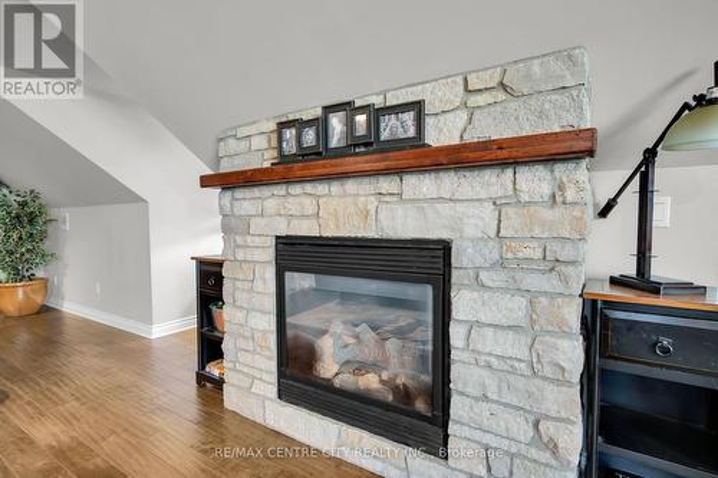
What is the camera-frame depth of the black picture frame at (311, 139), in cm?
195.8
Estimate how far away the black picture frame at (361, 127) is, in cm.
179.1
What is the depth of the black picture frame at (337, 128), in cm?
188.9
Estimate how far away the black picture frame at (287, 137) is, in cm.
208.3
